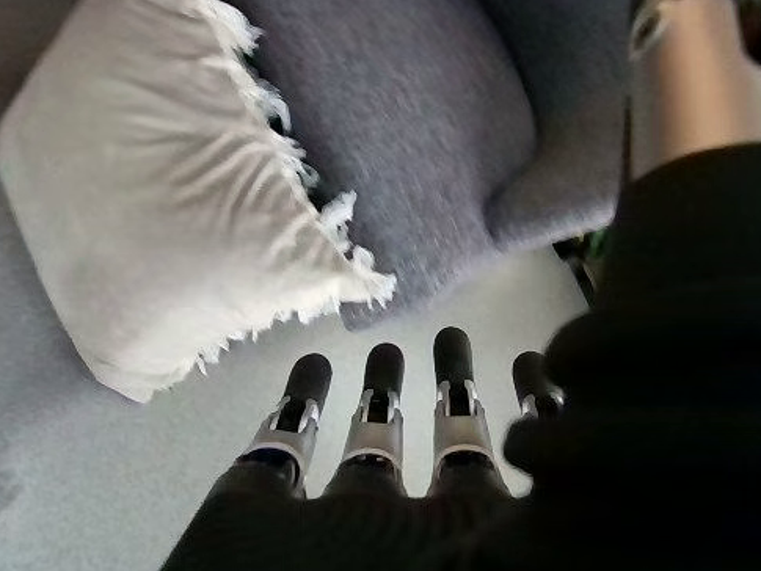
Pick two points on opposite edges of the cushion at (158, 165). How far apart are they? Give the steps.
Physical size ≈ 37.4 cm
Edge pixels: (77, 7), (246, 334)
Size in pixels = sqrt((246 - 77)^2 + (334 - 7)^2) = 368 px
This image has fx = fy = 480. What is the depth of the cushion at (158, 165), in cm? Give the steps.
Distance from the camera = focal length * physical size / size in pixels = 480 * 37.4 / 368 = 48.8 cm
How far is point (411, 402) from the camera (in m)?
1.05
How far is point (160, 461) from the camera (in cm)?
67.2
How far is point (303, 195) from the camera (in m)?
0.52
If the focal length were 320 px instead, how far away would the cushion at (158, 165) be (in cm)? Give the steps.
Distance from the camera = focal length * physical size / size in pixels = 320 * 37.4 / 368 = 32.5 cm
